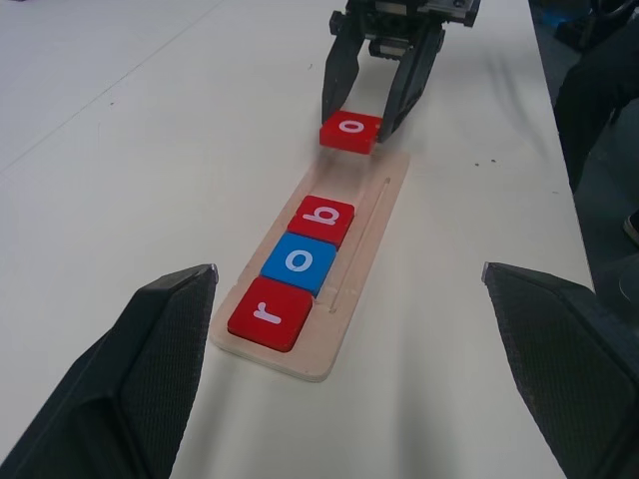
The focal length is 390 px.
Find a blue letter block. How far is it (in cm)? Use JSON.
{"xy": [301, 259], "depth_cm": 21.0}
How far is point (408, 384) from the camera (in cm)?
17.4
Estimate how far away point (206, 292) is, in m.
0.096
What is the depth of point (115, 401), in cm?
5.7
